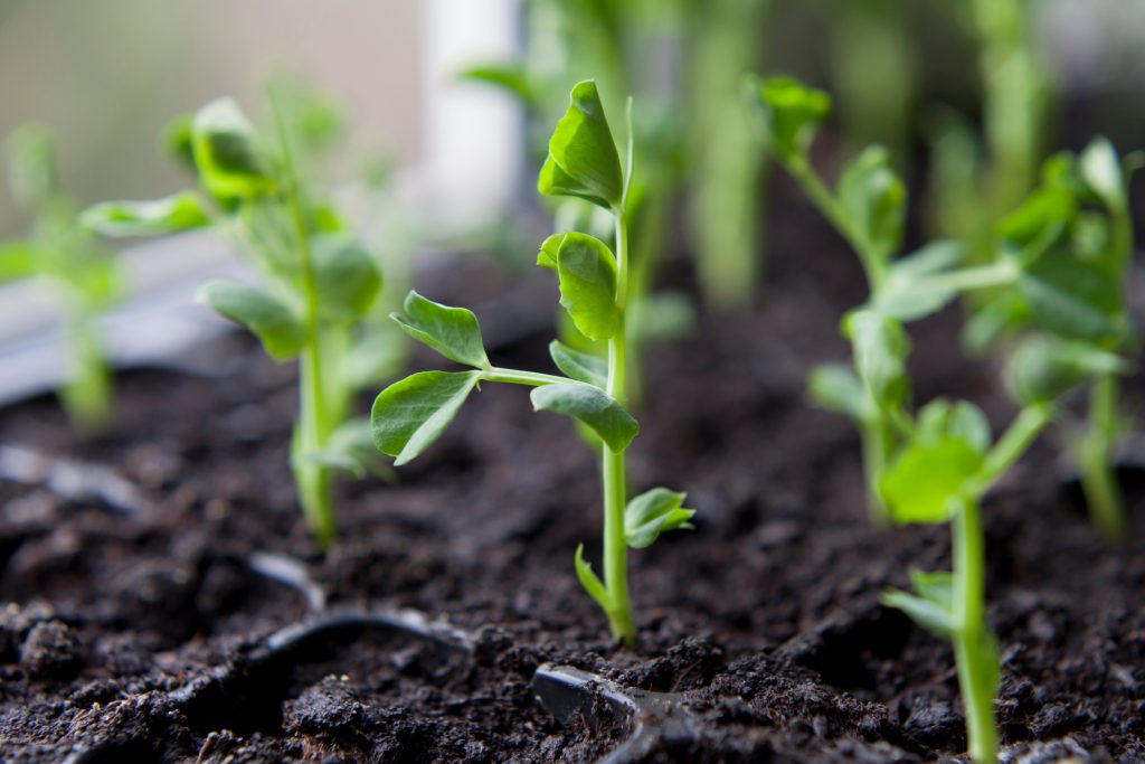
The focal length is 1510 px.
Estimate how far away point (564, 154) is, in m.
0.213
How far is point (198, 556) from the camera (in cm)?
28.1
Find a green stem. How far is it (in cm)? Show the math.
Location: (308, 371)
Edges: (271, 96), (322, 543)
Apparent size = √((322 - 271)² + (543 - 96)²) = 450 px
True size ≈ 8.2 cm
Distance from the camera = focal length × true size / apparent size = 1510 × 8.2 / 450 = 27.5 cm
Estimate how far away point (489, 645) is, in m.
0.246
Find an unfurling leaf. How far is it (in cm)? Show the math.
Location: (147, 216)
Edges: (81, 222), (206, 211)
Apparent size = √((206 - 81)² + (222 - 211)²) = 125 px
True size ≈ 2.2 cm
Distance from the camera = focal length × true size / apparent size = 1510 × 2.2 / 125 = 26.6 cm
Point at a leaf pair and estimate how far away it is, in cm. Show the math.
Location: (448, 390)
Edges: (382, 390), (634, 421)
Apparent size = √((634 - 382)² + (421 - 390)²) = 254 px
True size ≈ 3.7 cm
Distance from the camera = focal length × true size / apparent size = 1510 × 3.7 / 254 = 22.0 cm
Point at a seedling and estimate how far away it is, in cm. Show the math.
Location: (583, 374)
Edges: (574, 90), (620, 639)
Apparent size = √((620 - 574)² + (639 - 90)²) = 551 px
True size ≈ 8.0 cm
Distance from the camera = focal length × true size / apparent size = 1510 × 8.0 / 551 = 21.9 cm
